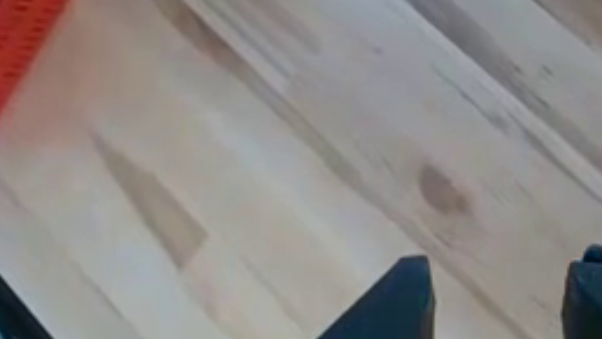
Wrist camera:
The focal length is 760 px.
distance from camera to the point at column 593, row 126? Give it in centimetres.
Looks like 36.1 centimetres.
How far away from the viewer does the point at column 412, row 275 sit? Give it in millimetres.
About 95 millimetres.
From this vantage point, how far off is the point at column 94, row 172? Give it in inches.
It's roughly 19.6 inches from the lens.
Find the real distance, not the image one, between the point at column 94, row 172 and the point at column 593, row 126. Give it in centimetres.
I get 30.7 centimetres.
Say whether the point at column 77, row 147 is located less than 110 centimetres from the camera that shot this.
Yes.
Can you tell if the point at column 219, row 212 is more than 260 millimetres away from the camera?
Yes.
